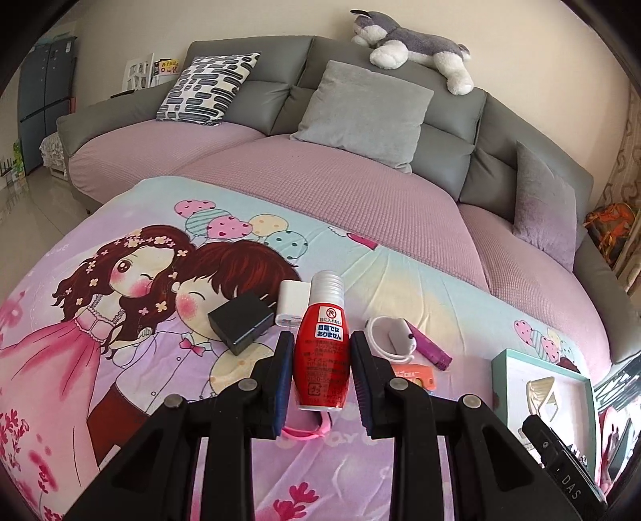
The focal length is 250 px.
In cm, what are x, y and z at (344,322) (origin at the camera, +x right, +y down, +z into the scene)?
(1.3, 2.3, 12.1)

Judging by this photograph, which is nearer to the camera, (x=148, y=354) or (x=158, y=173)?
(x=148, y=354)

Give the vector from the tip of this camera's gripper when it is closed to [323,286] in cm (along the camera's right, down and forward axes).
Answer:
(0.2, -2.9, 0.3)

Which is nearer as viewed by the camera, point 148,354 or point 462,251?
point 148,354

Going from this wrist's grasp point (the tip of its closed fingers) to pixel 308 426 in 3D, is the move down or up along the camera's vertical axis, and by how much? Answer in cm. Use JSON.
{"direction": "down", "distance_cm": 9.2}

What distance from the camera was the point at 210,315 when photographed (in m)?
0.206

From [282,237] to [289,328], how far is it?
144 millimetres

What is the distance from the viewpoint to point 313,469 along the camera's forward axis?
0.153 m

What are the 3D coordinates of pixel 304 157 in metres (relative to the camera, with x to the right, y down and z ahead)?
(-0.039, -0.313, 0.596)

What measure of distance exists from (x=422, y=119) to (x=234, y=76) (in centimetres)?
74.2

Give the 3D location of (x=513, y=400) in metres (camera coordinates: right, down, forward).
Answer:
(0.250, 0.161, 0.213)

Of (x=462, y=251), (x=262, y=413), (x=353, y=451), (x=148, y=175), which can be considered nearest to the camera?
(x=262, y=413)

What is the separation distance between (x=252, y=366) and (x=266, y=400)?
0.490 feet

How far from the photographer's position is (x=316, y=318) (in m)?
0.119

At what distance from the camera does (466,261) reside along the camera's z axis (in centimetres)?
44.4

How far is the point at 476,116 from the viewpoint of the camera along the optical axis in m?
0.714

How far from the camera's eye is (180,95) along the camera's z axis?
691mm

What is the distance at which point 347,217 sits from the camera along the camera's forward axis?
437 millimetres

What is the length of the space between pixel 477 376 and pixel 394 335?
130 millimetres

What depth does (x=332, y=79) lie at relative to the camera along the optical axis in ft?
2.173

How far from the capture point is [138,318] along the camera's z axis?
0.661 feet

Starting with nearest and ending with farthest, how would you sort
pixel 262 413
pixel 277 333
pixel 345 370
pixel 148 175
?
pixel 262 413 → pixel 345 370 → pixel 277 333 → pixel 148 175

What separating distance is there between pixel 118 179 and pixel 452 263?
0.899m

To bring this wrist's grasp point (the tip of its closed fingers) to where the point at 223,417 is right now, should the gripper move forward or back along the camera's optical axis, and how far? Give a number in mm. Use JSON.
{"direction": "back", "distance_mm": 69}

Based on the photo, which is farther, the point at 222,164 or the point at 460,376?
the point at 222,164

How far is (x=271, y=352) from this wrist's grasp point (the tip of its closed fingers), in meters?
0.110

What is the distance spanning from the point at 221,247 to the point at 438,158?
2.708ft
